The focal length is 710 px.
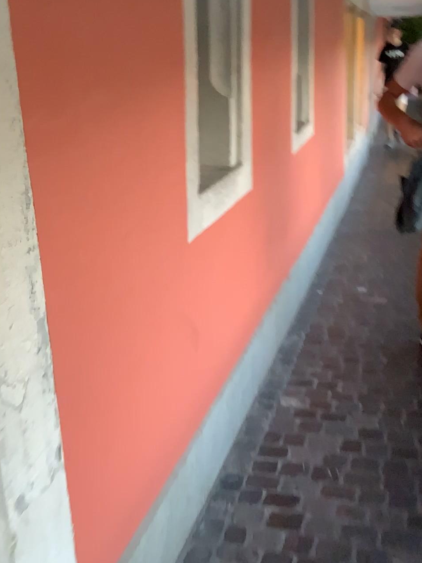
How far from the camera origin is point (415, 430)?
2639mm

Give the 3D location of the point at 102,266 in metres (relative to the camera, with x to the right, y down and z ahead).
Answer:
(-0.23, -0.03, 1.52)

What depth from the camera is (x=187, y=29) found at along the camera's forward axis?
2.02m

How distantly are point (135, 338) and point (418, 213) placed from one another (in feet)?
4.98

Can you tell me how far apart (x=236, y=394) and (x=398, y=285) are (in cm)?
185

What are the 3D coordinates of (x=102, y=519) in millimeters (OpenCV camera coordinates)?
(-236, 517, 1564)

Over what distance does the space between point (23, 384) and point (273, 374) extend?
201 cm

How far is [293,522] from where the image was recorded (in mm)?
2160

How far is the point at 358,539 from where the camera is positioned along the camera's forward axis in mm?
2067

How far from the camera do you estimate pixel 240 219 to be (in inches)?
110

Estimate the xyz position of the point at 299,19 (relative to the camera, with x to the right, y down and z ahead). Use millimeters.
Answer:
(504, -1495, 3947)

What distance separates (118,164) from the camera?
1.56 m

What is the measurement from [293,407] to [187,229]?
1064 mm

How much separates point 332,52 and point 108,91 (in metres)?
3.74

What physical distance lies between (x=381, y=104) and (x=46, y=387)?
2.26 meters

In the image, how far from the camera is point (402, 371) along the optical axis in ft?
10.3

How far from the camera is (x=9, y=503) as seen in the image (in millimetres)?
1230

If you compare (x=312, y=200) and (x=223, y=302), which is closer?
(x=223, y=302)

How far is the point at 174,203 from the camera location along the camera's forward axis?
1.96m
